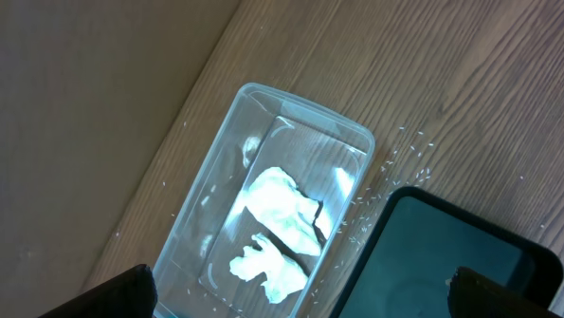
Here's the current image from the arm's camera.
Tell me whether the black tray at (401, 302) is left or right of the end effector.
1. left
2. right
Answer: 2
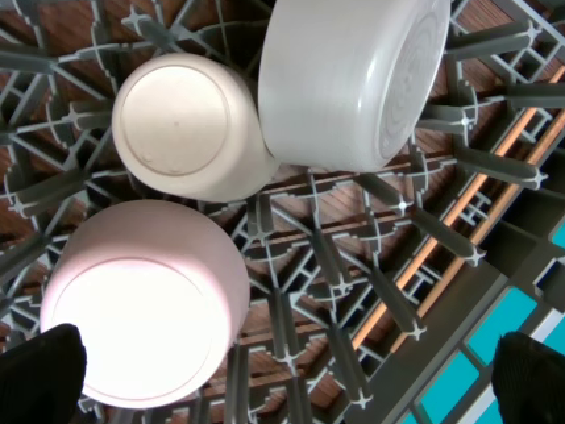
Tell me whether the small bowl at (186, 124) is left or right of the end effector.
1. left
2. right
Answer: 1
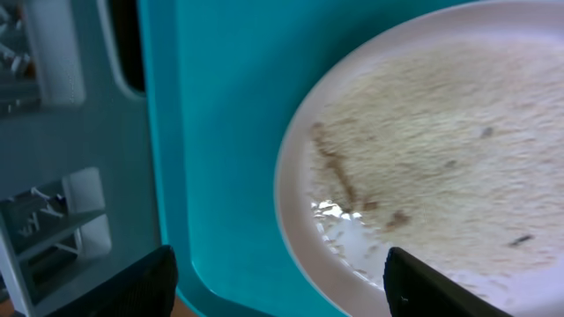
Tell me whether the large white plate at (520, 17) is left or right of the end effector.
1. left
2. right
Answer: 2
